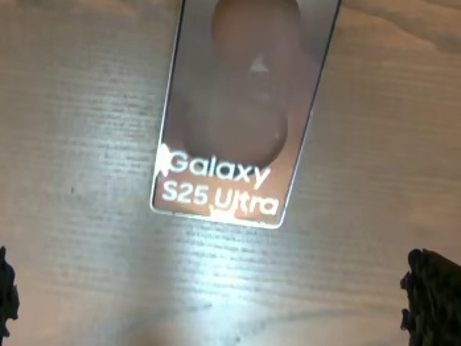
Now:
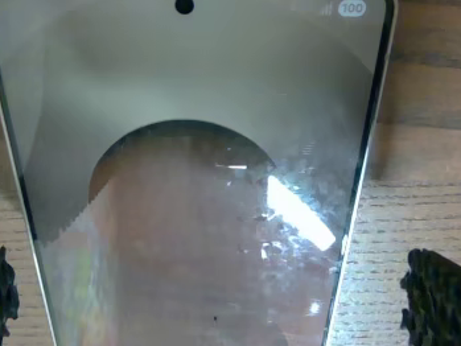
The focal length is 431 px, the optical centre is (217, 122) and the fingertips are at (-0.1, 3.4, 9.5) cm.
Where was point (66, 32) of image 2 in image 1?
out of view
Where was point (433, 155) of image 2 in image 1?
[364, 28]
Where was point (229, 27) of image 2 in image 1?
out of view
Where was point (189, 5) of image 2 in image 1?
out of view
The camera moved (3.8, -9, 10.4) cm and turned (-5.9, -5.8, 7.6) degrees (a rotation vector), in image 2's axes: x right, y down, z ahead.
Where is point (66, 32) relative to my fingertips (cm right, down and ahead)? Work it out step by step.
In image 1: out of view, so can't triangulate
Depth ≈ 8.6 cm
Right of the camera = (x − centre x) × depth ÷ focal length = (66 − 217) × 8.6 ÷ 431 = -3.0 cm
Down from the camera = (y − centre y) × depth ÷ focal length = (32 − 122) × 8.6 ÷ 431 = -1.8 cm
From the fingertips = (right, down, depth) − fingertips = (-3.0, -1.8, 8.6) − (-0.1, 3.4, 9.5) = (-2.9, -5.2, -0.9) cm
Would the fingertips close on that exact spot? no
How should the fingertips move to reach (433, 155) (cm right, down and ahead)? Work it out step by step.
In image 1: (364, 28)
Lens distortion: small
With the camera's turn undone = (364, 28) rotated by (5.9, 5.8, -7.6) degrees = (402, -48)
Parallax in y = -48 − 155 = -203 px
Pixels from centre = -48 − 122 = -170 px
Depth = (focal length × move down − pixels from centre × move ahead) ÷ parallax = (431 × (-9) − (-170) × 10.4) ÷ (-203) = (-3879 − (-1768)) ÷ (-203) = -2111 ÷ (-203) = 10.4 cm
Right of the camera = (x − centre x) × depth ÷ focal length = (433 − 217) × 10.4 ÷ 431 = 5.2 cm
Down from the camera = (y − centre y) × depth ÷ focal length = (155 − 122) × 10.4 ÷ 431 = 0.8 cm
From the fingertips = (right, down, depth) − fingertips = (5.2, 0.8, 10.4) − (-0.1, 3.4, 9.5) = (5.3, -2.6, 0.9) cm
Would the fingertips close on that exact spot? no
